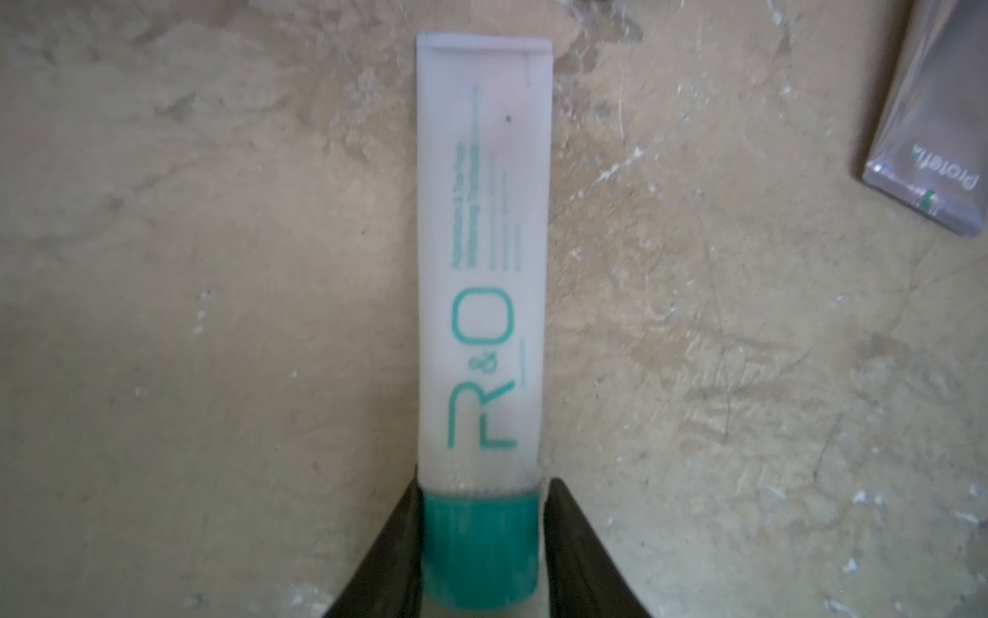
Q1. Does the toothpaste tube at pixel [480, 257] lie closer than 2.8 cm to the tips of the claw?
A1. No.

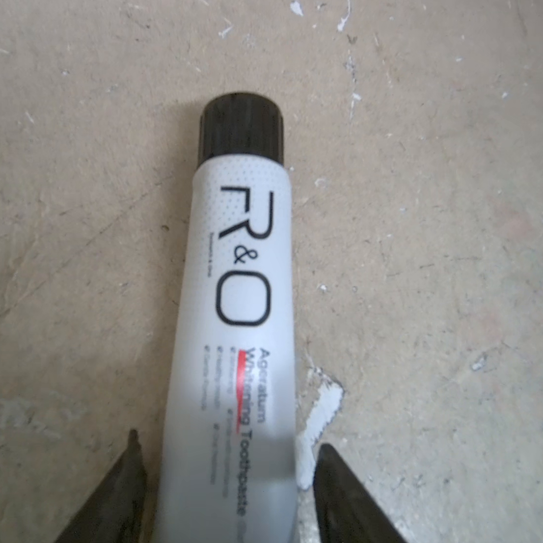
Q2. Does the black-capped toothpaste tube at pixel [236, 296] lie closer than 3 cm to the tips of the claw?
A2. No.

